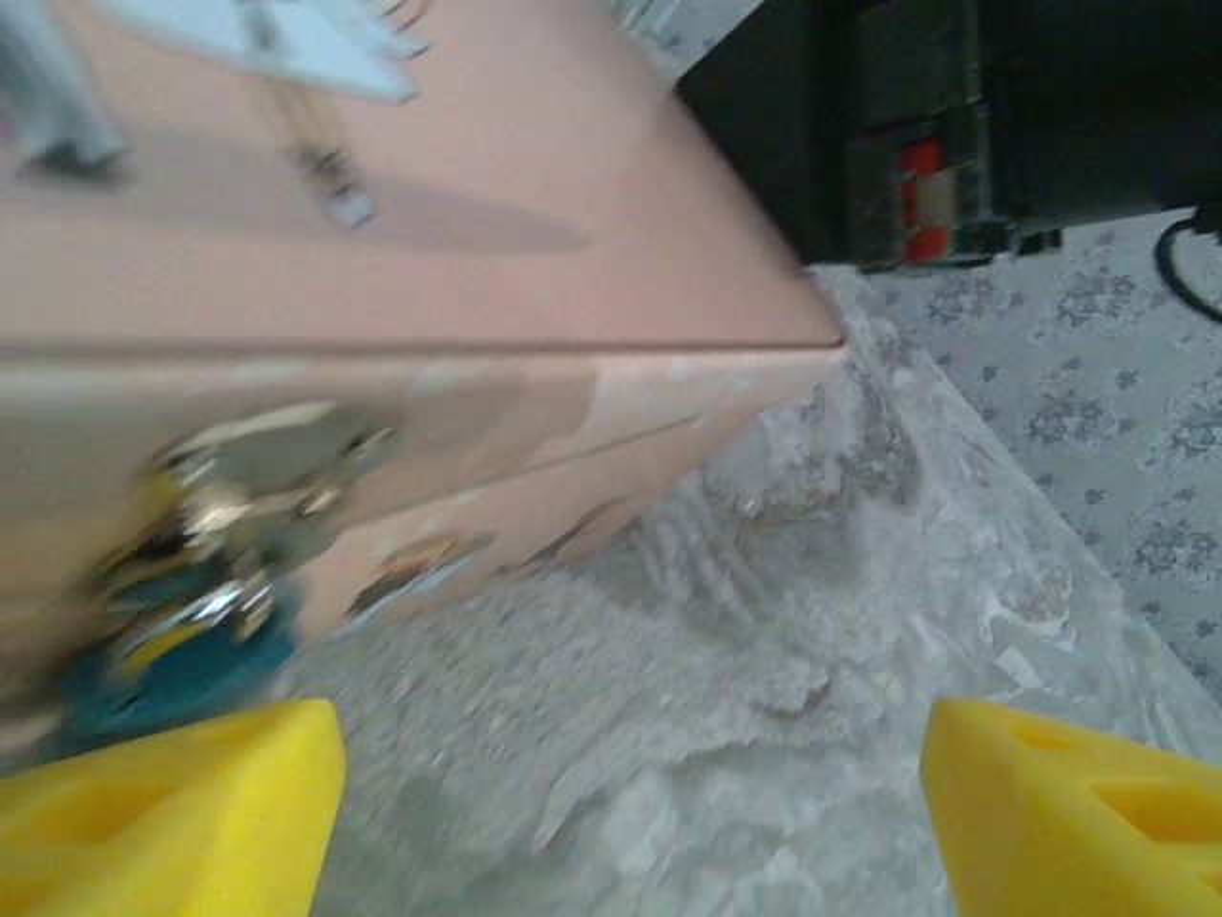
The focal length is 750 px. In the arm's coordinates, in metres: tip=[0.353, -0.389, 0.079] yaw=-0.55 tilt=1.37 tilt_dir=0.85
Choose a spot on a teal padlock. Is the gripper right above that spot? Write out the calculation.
Teal padlock: at (174, 660)
Going straight down, the gripper lands at: (396, 872)
Error right in the image ≈ -0.049 m
Error up in the image ≈ -0.001 m
Image right, in the arm's axes = (cos(yaw), sin(yaw)) = (cos(-0.55), sin(-0.55)) = (0.853, -0.523)
Image up, in the arm's axes = (-sin(yaw), cos(yaw)) = (0.523, 0.853)
Move = error right × image right + error up × image up = -0.049 × (0.853, -0.523) + (-0.001) × (0.523, 0.853) = (-0.042, 0.025) m
Goal = tip + move = (0.353, -0.389) + (-0.042, 0.025) = (0.311, -0.364) m
Distance to move = √((-0.042)² + 0.025²) = 0.049 m
Lined up (within 0.02 m)? 0.049 ≥ 0.02, so no
